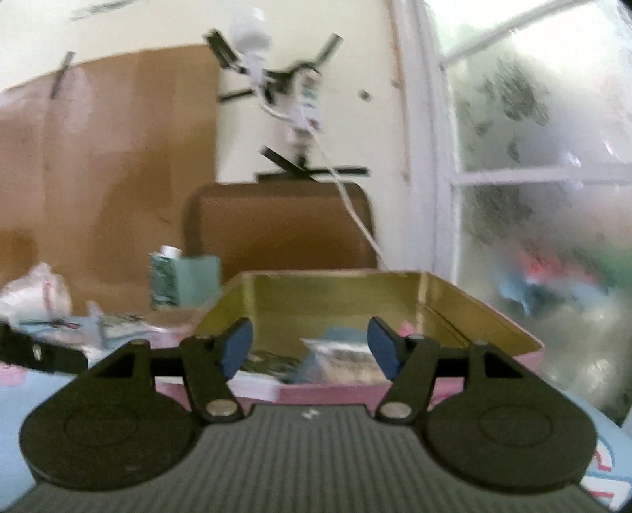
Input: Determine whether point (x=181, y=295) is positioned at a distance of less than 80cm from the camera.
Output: yes
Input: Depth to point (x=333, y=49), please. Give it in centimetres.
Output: 52.2cm
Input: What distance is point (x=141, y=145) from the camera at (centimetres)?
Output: 44.9cm
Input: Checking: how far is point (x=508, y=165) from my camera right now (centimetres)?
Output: 38.3cm
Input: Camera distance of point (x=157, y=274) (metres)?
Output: 0.436m
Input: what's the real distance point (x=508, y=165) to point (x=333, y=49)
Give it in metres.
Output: 0.429m
